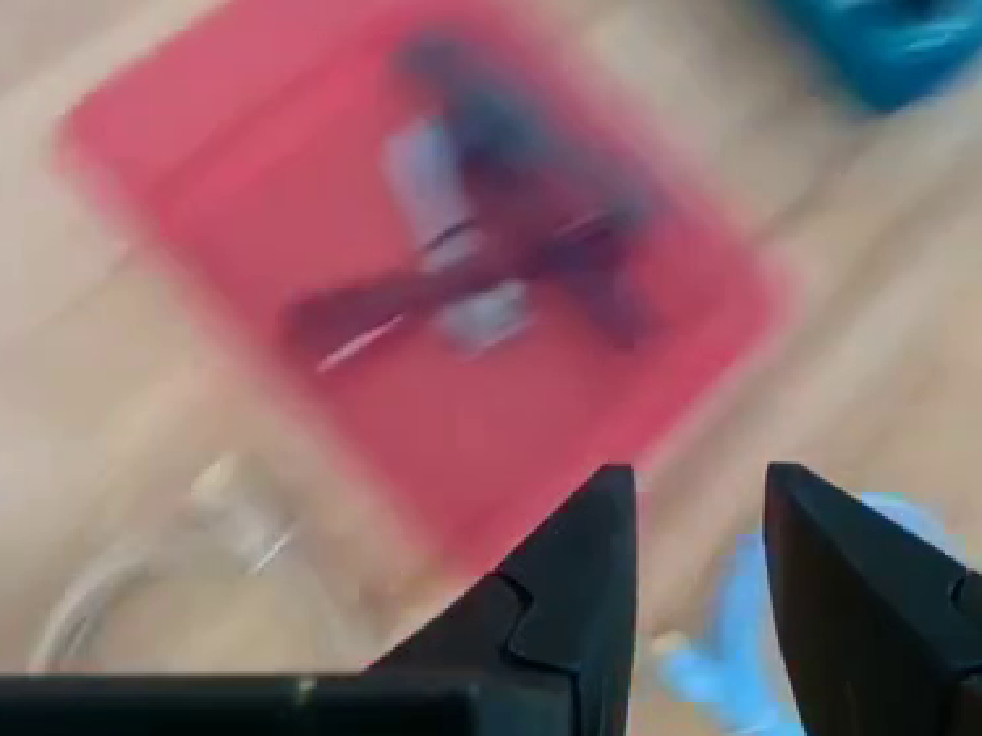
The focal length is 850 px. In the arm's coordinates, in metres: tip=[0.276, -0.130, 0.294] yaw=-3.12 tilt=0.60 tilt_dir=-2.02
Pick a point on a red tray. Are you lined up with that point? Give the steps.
Red tray: at (229, 140)
Going straight down, the gripper lands at: (452, 496)
Offset right in the image ~ -0.107 m
Offset up in the image ~ 0.163 m
Image right, in the arm's axes = (cos(yaw), sin(yaw)) = (cos(-3.12), sin(-3.12)) = (-1.000, -0.022)
Image up, in the arm's axes = (-sin(yaw), cos(yaw)) = (0.022, -1.000)
Move = offset right * image right + offset up * image up = -0.107 * (-1.000, -0.022) + 0.163 * (0.022, -1.000) = (0.111, -0.161) m
Target = tip + move = (0.276, -0.130) + (0.111, -0.161) = (0.387, -0.291) m
Distance to move = sqrt(0.111**2 + (-0.161)**2) = 0.196 m
Lined up (within 0.02 m)? 0.196 >= 0.02, so no
